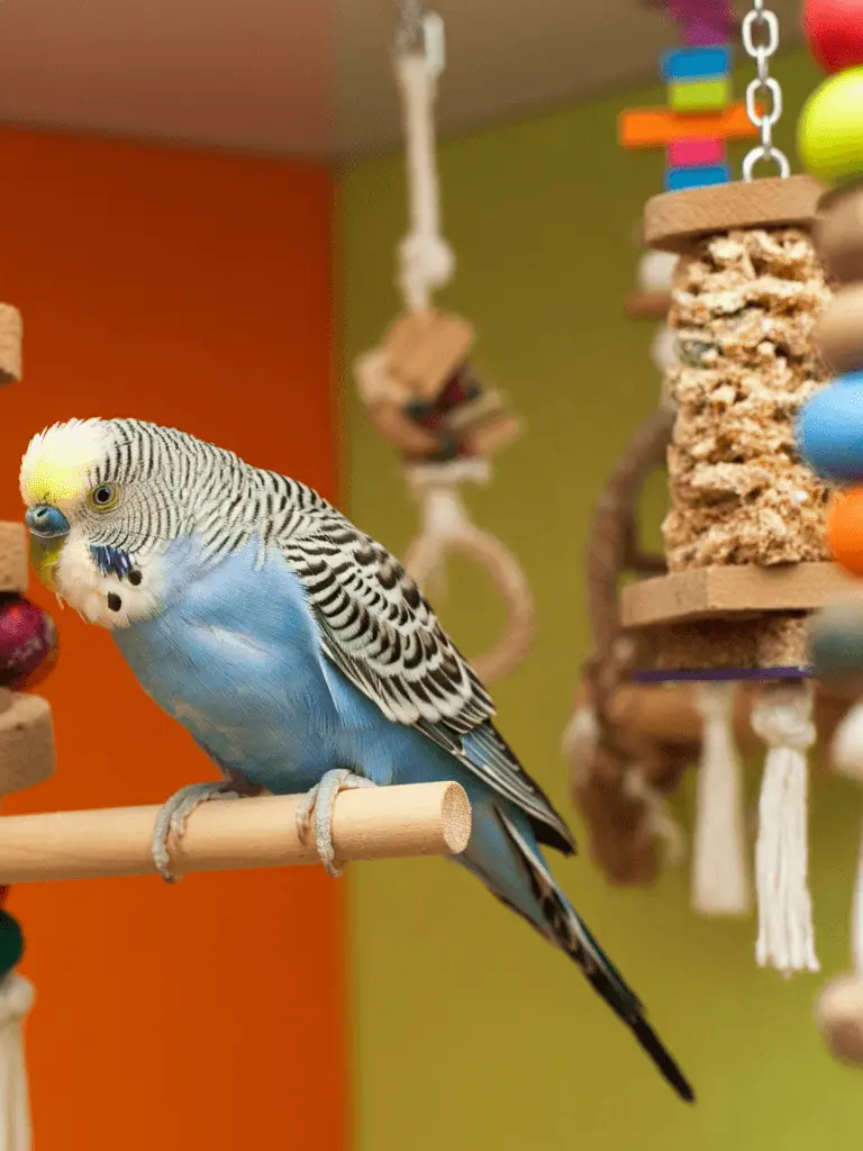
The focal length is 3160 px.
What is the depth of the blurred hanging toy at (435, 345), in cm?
91.8
